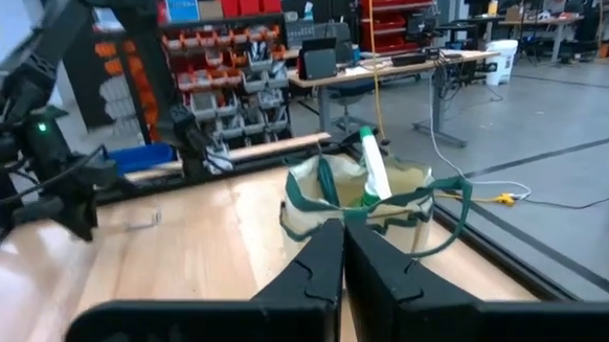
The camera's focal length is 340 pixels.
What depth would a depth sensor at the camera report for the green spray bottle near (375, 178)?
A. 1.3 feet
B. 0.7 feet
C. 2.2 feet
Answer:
A
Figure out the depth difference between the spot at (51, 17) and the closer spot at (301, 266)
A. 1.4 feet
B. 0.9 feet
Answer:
A
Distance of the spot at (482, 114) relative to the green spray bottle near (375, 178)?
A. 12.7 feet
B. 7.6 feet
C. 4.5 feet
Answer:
A
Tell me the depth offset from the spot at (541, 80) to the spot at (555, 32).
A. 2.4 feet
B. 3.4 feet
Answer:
A
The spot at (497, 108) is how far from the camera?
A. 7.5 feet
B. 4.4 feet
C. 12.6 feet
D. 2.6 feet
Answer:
C
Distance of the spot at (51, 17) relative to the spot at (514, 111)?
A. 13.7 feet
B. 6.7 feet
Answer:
A
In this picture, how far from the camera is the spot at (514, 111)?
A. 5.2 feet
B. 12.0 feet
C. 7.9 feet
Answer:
B
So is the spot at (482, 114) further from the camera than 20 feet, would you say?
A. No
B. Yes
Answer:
A
